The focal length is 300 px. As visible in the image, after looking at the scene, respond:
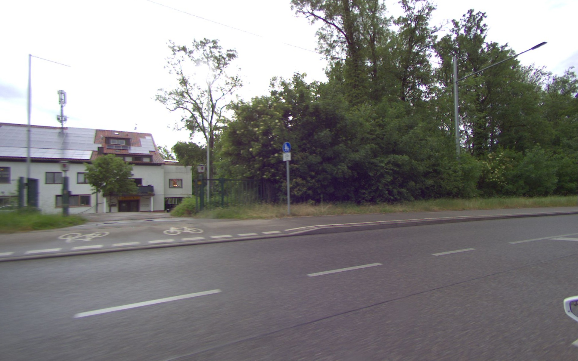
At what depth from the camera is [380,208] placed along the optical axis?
1416 cm

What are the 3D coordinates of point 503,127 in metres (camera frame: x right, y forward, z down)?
(25.21, 35.27, -6.38)

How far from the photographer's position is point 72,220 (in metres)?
9.79

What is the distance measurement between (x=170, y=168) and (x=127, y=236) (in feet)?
138

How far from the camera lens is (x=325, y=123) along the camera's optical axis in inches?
600

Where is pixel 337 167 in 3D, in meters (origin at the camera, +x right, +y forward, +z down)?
(2.32, 14.69, -0.75)

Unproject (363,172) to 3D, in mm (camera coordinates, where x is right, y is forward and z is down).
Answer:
(4224, 17233, -572)

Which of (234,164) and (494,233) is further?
(234,164)

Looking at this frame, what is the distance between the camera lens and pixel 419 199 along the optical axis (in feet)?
54.7

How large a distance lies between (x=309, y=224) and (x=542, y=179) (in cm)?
2759

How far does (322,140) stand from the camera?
1417 cm

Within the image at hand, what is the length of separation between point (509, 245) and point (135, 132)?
62199mm

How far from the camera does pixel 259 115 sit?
14.8 meters

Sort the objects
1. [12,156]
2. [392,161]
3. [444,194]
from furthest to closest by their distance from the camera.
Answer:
[12,156] > [444,194] > [392,161]

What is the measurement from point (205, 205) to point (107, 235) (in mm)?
6678

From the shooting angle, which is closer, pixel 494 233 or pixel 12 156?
pixel 494 233

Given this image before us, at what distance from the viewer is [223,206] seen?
1377 centimetres

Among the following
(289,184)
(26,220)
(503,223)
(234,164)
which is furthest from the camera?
(234,164)

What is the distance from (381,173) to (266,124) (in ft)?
23.4

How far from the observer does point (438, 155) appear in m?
20.4

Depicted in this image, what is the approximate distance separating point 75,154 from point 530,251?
4783 centimetres

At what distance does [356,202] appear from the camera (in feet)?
54.7

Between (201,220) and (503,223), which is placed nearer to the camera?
(201,220)
